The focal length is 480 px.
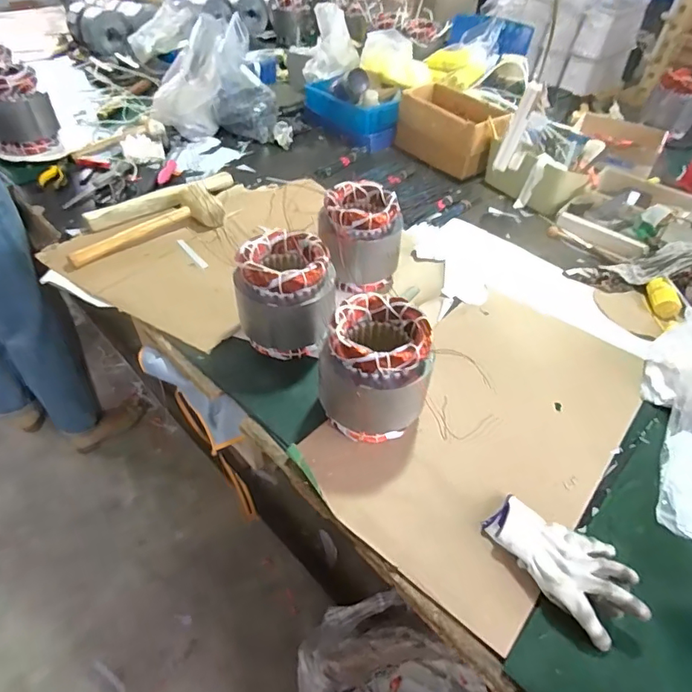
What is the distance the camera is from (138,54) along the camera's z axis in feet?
5.040

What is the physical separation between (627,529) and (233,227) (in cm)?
87.3

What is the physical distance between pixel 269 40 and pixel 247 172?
3.438ft

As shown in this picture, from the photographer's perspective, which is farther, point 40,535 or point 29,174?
point 40,535

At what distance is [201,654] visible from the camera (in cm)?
111.8

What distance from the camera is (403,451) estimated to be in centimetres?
65.1

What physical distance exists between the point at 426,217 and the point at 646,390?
1.928ft

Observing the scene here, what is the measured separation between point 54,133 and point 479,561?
1301 mm

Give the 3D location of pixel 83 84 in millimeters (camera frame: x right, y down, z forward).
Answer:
(-764, -761, 1481)

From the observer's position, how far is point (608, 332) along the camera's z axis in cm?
83.8

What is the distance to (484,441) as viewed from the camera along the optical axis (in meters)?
0.683

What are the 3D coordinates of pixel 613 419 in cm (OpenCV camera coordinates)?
(40.5, 11.2, 69.9)

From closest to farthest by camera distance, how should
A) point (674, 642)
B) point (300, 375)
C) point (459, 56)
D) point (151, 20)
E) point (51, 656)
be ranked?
point (674, 642)
point (300, 375)
point (51, 656)
point (459, 56)
point (151, 20)

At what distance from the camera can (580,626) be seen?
1.586 feet

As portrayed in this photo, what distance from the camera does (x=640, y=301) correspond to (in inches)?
35.13

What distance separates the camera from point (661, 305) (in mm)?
868

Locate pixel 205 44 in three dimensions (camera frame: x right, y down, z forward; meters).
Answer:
(-0.359, -0.773, 1.292)

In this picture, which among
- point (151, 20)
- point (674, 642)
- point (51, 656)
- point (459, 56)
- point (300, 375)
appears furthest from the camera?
point (151, 20)

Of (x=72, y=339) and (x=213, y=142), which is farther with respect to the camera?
(x=213, y=142)

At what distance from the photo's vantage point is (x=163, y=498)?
1.342 meters

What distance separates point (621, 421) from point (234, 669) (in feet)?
3.267

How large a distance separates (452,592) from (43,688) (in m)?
1.100
